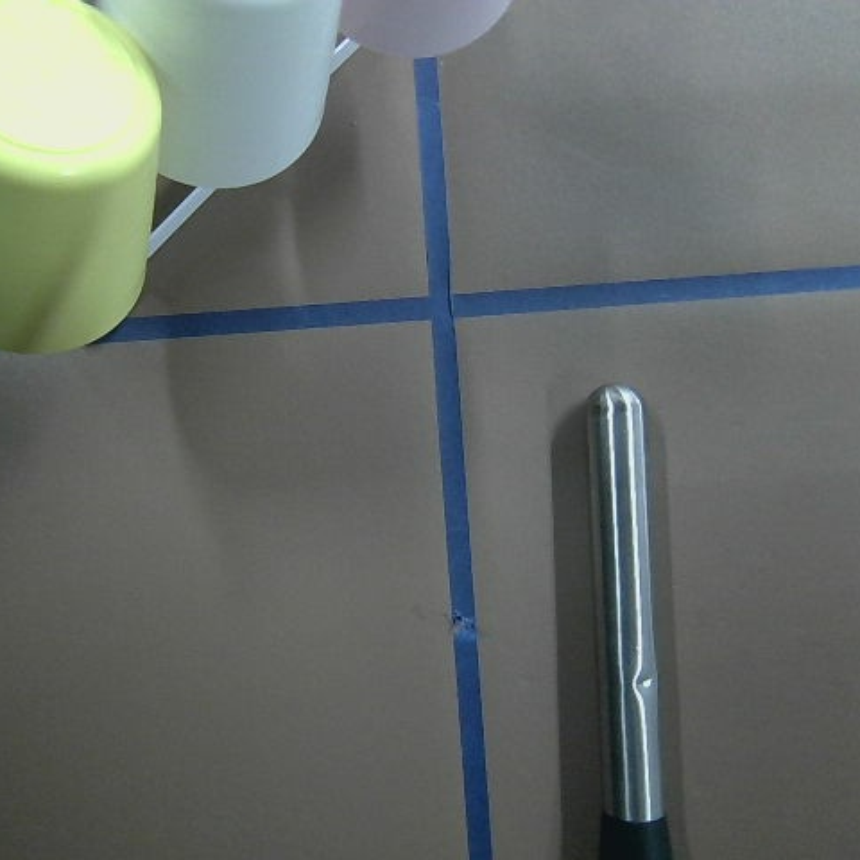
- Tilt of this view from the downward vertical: 5°
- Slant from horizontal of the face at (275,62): 76°
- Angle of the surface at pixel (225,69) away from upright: 22°
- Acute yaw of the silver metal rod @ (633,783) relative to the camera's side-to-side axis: 87°
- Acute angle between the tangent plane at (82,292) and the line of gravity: 16°
